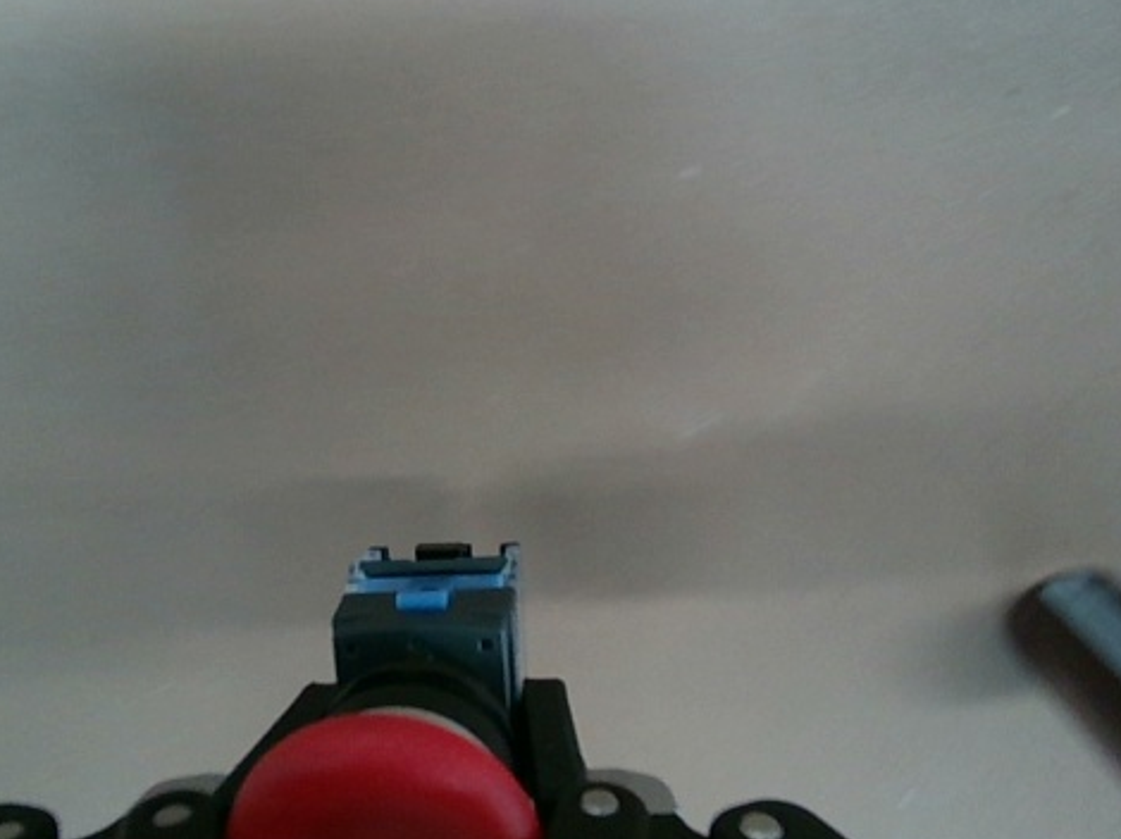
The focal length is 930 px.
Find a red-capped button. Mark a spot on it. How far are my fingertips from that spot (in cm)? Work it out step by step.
Where the fingertips would meet: pixel (431, 731), depth ~ 16.4 cm
Red-capped button: pixel (378, 830), depth ~ 10.4 cm
Ahead = object depth - fingertip depth = 10.4 - 16.4 = -6.0 cm
Right of the fingertips ~ -0.2 cm
Down from the fingertips ~ -1.2 cm
Straight-line distance = sqrt(ahead**2 + right**2 + down**2) = sqrt((-6.0)**2 + (-0.2)**2 + (-1.2)**2) = 6.1 cm
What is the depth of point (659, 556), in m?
0.21
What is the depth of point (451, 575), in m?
0.16
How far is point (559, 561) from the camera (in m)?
0.21
